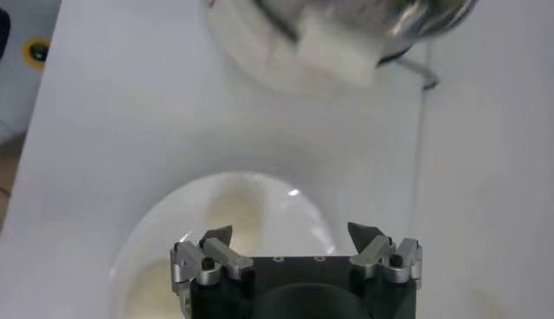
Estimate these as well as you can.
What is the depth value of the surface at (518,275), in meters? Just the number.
0.374
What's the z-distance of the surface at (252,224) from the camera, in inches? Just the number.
16.1
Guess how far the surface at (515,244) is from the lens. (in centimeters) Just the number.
38.3
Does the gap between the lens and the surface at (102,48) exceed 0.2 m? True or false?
true
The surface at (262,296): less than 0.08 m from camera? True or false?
false
